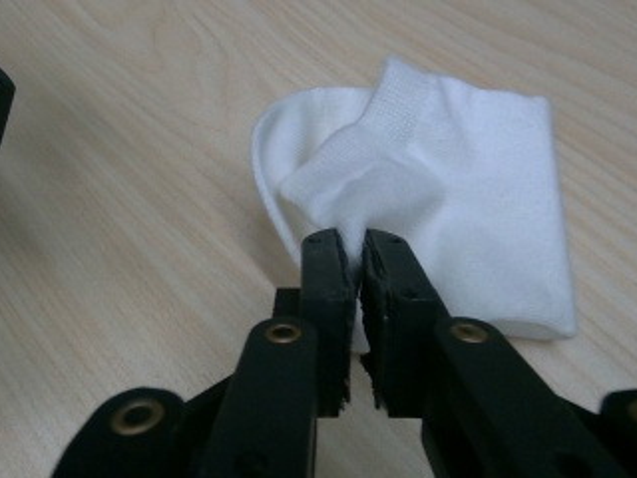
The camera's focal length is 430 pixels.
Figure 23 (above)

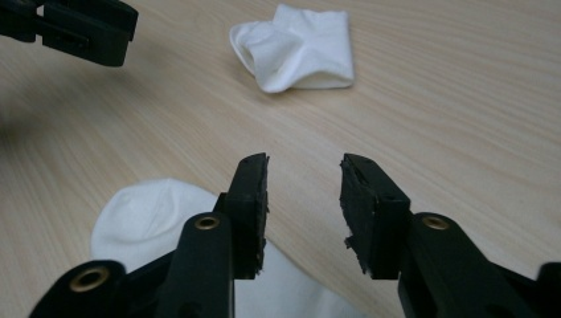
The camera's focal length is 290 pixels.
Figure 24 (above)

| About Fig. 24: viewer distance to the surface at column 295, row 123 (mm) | 199 |
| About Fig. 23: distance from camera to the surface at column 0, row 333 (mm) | 120 |
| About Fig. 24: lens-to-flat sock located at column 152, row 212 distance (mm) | 168 |
